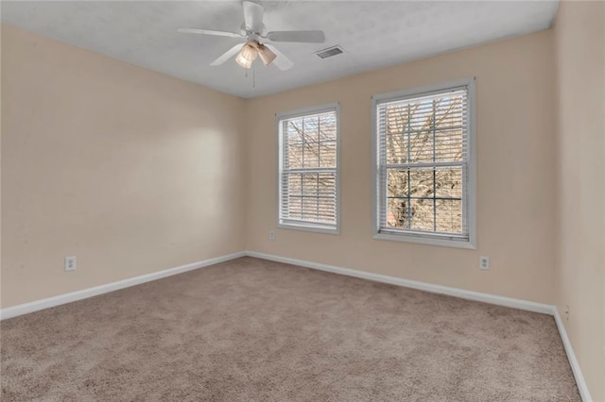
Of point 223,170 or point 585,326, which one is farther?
point 223,170

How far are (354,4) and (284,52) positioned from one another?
40.9 inches

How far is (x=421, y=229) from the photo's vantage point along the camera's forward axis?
342cm

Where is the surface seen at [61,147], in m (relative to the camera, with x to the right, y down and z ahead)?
(-2.33, -0.52, 2.92)

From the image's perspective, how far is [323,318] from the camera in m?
2.61

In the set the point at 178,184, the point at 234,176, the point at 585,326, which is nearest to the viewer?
the point at 585,326

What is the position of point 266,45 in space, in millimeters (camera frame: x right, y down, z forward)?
(-303, -1297, 2521)

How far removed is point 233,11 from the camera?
7.76 feet

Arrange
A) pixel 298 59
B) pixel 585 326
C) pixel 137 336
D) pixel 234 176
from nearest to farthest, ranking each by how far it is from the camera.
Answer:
pixel 585 326
pixel 137 336
pixel 298 59
pixel 234 176

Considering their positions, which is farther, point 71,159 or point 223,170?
point 223,170

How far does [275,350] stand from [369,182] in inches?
89.8

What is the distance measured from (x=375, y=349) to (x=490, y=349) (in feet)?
2.59

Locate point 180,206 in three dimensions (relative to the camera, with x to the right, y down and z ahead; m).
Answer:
(-1.62, 0.07, 4.01)

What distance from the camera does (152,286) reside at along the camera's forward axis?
3451 millimetres

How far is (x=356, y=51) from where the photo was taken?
3115 mm

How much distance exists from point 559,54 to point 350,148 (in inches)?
82.6

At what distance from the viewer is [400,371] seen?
1.85 m

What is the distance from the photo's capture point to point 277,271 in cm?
407

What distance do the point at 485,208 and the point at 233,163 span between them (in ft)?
11.3

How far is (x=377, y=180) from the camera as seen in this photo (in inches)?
143

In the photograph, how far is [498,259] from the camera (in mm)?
2916

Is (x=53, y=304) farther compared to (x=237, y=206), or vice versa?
(x=237, y=206)

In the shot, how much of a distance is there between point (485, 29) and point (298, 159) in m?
2.62
